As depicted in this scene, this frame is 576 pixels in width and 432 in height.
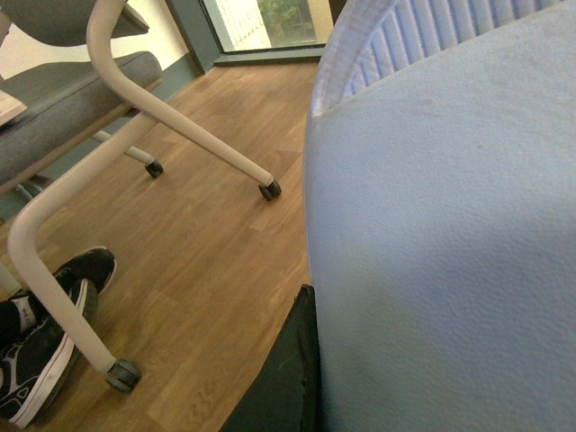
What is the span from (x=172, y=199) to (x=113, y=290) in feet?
1.035

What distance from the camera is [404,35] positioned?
8.0 cm

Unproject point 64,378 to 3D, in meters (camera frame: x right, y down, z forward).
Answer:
(-0.410, 0.289, 0.652)

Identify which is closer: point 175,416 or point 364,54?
point 364,54

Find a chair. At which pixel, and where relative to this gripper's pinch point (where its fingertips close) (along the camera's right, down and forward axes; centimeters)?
(172, 118), offset (-20.0, -19.1, 49.1)

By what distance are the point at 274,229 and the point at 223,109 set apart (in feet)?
2.217

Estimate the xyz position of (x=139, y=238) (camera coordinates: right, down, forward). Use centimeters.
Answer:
(-39.7, 4.8, 95.7)

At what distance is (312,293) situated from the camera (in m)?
0.079

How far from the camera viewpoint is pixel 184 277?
805 millimetres

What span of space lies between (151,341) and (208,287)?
5.92 inches

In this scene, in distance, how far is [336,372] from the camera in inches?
2.77

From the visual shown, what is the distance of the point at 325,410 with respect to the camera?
2.80 inches

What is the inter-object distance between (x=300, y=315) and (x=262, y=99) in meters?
1.285

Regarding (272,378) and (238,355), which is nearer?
(272,378)

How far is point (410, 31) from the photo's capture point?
8.0cm

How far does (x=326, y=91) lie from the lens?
84mm

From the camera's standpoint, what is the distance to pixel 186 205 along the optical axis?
3.293 ft

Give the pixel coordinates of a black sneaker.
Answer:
(40,352)

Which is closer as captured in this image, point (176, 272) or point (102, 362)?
point (102, 362)
